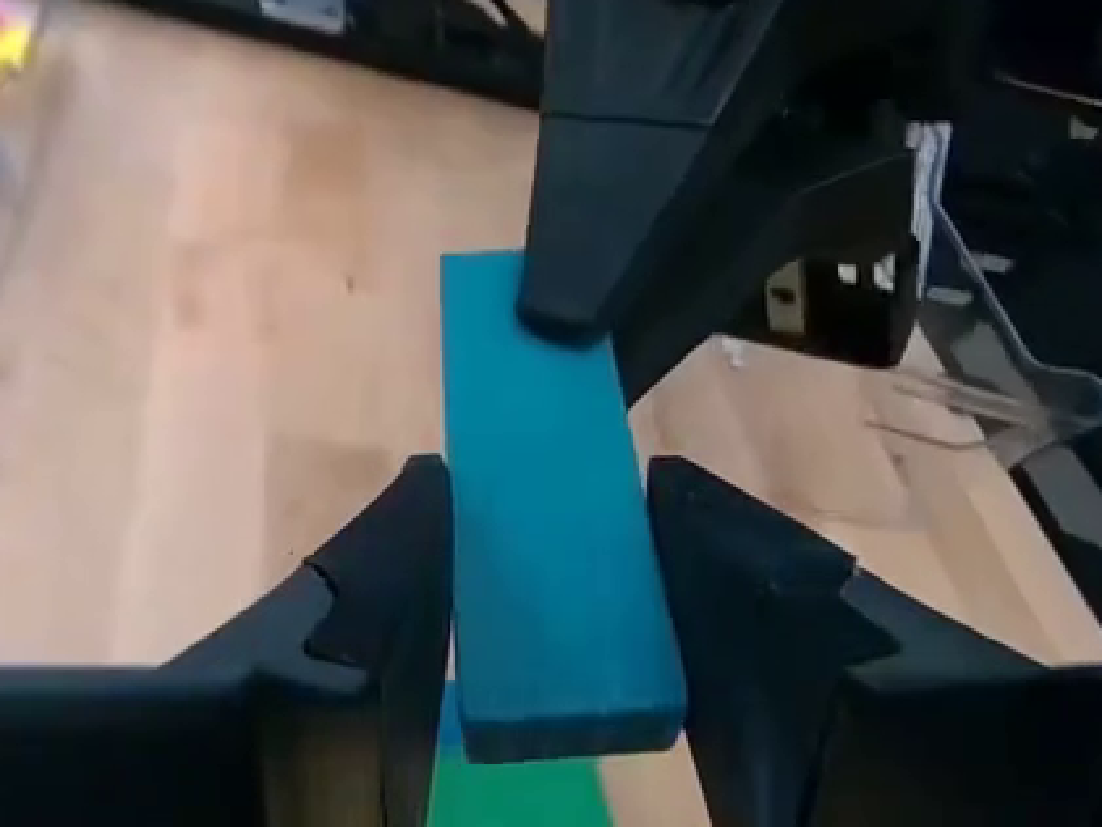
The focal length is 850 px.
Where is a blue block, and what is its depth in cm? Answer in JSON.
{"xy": [569, 660], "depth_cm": 9.1}
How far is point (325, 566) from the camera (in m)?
0.07
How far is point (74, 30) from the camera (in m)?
0.45
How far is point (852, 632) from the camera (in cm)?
6.3
